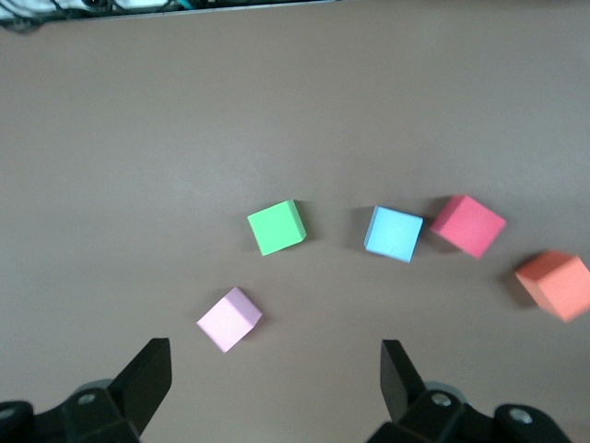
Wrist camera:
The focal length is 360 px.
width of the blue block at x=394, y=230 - 2.5 inches
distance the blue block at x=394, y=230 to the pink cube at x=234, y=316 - 10.1 inches
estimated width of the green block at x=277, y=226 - 2.7 inches
